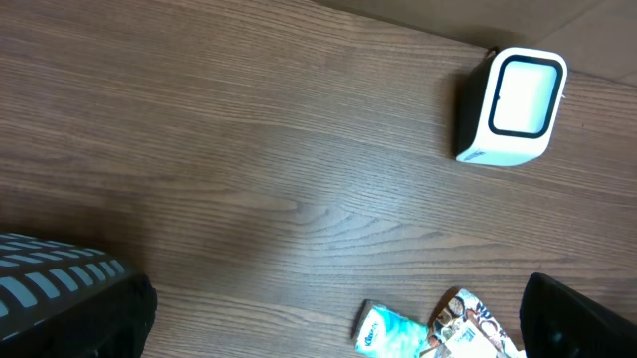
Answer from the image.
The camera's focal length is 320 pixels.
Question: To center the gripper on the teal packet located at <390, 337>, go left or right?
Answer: right

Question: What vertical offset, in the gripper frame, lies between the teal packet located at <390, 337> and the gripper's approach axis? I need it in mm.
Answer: down by 245 mm

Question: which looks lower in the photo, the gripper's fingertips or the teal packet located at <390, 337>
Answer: the teal packet located at <390, 337>

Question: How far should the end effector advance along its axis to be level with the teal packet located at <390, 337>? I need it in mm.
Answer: roughly 175 mm

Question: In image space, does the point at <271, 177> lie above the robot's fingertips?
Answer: yes

